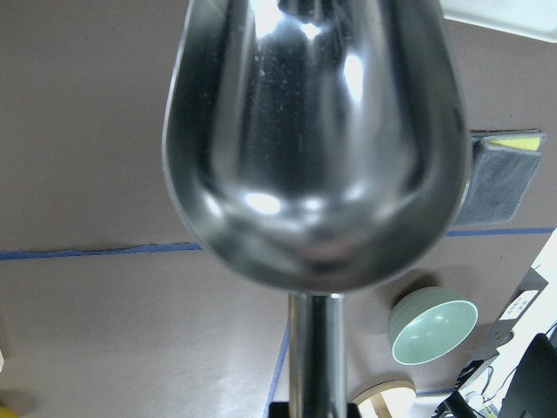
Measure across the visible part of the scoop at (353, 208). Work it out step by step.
Actual size ≈ 10.1 cm
Edge pixels: (177, 208), (456, 208)
Size in pixels = 456 − 177 = 279 px
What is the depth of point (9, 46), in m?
0.279
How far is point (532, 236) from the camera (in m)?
0.596
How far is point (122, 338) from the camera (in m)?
0.472
